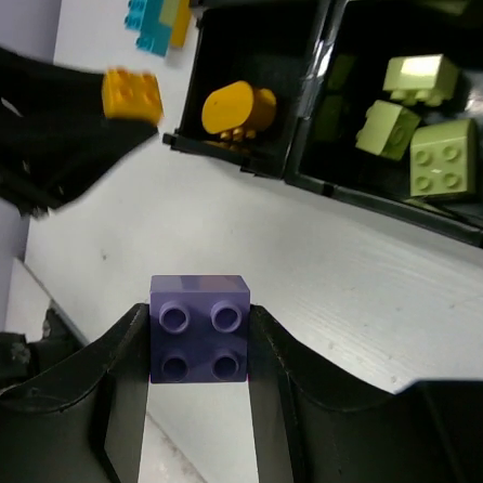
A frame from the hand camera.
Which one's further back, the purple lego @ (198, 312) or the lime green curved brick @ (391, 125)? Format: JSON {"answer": "lime green curved brick"}
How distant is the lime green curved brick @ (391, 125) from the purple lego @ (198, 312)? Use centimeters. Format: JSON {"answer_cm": 20.7}
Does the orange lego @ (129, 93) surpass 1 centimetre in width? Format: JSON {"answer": true}
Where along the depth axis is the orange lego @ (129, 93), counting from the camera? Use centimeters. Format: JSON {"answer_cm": 25.0}
